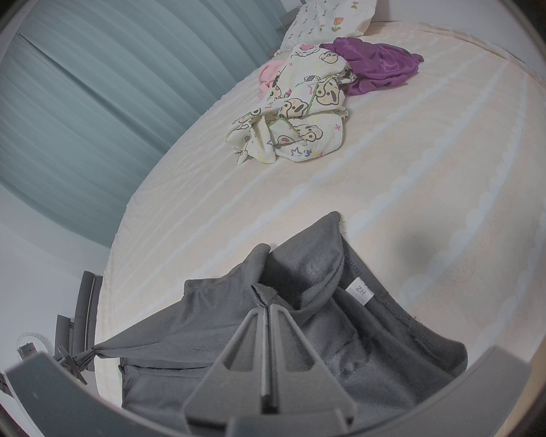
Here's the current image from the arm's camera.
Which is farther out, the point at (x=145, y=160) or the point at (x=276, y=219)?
The point at (x=145, y=160) is further.
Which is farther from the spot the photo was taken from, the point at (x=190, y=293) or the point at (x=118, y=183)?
Farther: the point at (x=118, y=183)
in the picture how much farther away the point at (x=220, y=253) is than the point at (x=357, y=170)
Approximately 4.8 cm.
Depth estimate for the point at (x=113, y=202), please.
Its depth is about 132.3 cm.
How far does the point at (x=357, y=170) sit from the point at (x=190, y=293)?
The distance is about 27.0 cm.
